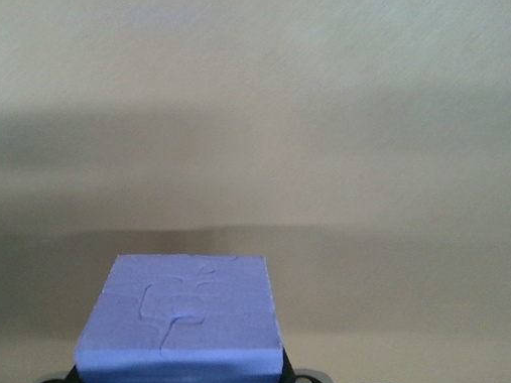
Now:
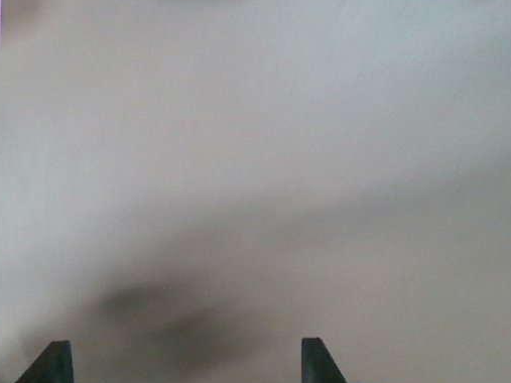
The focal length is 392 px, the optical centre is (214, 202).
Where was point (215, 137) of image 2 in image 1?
[346, 71]
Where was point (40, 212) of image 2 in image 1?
[57, 73]
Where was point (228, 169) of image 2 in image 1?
[342, 120]
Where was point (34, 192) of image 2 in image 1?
[58, 40]
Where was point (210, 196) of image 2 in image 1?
[304, 144]
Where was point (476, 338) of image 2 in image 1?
out of view
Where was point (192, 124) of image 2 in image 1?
[325, 40]
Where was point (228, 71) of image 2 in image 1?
out of view
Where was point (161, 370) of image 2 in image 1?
hidden
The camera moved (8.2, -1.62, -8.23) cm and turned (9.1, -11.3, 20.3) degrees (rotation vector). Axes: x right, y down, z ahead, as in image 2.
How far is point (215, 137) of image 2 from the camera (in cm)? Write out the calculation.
Same point in image 1: (346, 71)
Lens distortion: small
Without the rotation = (346, 71) rotated by (-9.1, 11.3, -20.3) degrees = (382, 77)
Shift in x = 382 - 215 = 167 px
Pixels from centre = 382 - 214 = 168 px
Depth = (focal length × move right - pixels from centre × move ahead) / shift = (392 × 8.2 - 168 × (-8.23)) / 167 = (3214.4 - (-1382.64)) / 167 = 4597.04 / 167 = 27.5 cm
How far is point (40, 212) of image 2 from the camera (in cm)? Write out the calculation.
Same point in image 1: (57, 73)
Lens distortion: small
Without the rotation = (57, 73) rotated by (-9.1, 11.3, -20.3) degrees = (122, 187)
Shift in x = 122 - 40 = 82 px
Pixels from centre = 122 - 214 = -92 px
Depth = (focal length × move right - pixels from centre × move ahead) / shift = (392 × 8.2 - (-92) × (-8.23)) / 82 = (3214.4 - 757.16) / 82 = 2457.24 / 82 = 30.0 cm
